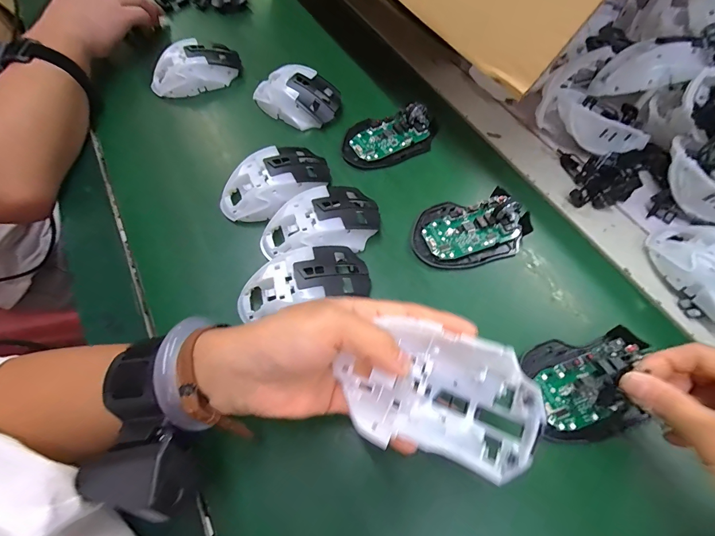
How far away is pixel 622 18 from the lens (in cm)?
44.1

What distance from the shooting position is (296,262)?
291 millimetres

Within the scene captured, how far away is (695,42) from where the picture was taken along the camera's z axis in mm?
321

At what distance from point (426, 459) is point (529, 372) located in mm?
111

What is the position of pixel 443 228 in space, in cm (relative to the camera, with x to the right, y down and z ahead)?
(8.4, -3.8, 33.5)

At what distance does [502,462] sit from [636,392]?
0.11 metres

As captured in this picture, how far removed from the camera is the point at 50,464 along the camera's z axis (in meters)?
0.19

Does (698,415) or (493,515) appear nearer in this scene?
(698,415)

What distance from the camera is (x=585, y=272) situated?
0.33 metres

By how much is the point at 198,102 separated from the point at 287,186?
0.21 meters

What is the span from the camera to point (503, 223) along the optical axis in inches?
13.07

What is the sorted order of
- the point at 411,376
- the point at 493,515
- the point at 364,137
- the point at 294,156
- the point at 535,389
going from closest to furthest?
the point at 535,389
the point at 411,376
the point at 493,515
the point at 294,156
the point at 364,137

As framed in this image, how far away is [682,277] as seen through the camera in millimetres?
291

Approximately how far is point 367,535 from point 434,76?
0.49m

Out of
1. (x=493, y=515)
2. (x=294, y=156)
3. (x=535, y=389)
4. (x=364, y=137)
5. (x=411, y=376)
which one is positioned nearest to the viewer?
(x=535, y=389)

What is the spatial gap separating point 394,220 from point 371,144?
96mm

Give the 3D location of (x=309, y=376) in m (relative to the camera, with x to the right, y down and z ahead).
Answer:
(-0.026, 0.059, 0.190)

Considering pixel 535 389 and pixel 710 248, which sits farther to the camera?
pixel 710 248

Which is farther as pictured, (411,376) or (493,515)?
(493,515)

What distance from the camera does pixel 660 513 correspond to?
0.795 ft

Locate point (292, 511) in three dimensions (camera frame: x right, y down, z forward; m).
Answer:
(-0.049, 0.185, 0.262)

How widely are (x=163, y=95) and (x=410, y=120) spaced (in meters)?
0.30

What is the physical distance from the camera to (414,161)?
15.25 inches
